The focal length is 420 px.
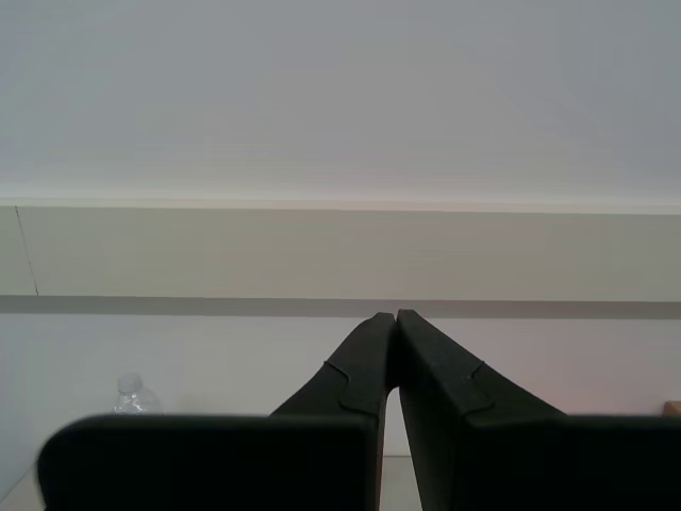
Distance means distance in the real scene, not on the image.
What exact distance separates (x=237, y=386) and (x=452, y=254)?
0.263 meters

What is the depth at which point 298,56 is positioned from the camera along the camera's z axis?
0.343m

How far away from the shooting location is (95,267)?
37.9 cm

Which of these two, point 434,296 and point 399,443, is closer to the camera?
point 434,296

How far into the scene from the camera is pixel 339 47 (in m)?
0.341

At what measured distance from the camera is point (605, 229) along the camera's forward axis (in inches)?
14.78

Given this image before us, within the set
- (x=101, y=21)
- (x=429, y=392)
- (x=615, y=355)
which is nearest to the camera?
(x=429, y=392)

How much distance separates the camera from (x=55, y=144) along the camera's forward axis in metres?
0.360

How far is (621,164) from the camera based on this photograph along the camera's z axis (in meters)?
0.376

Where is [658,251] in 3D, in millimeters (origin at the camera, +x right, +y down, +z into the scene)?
(287, -7, 384)

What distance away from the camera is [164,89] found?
34.8cm

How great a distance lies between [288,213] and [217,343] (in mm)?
163

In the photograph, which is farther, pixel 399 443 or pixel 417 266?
pixel 399 443

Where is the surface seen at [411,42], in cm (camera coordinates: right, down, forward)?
(5.1, -17.9, 34.1)

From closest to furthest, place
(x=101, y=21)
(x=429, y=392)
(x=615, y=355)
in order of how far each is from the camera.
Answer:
(x=429, y=392) → (x=101, y=21) → (x=615, y=355)

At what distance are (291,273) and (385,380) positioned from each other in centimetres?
32.0

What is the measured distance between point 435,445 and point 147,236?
1.188ft

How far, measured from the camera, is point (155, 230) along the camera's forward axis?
368 mm

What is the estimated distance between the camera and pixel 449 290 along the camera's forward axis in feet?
1.291

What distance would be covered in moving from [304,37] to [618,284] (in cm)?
36.2

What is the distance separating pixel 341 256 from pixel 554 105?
0.227 meters

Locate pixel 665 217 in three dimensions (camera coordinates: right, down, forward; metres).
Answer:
(0.286, -0.038, 0.373)
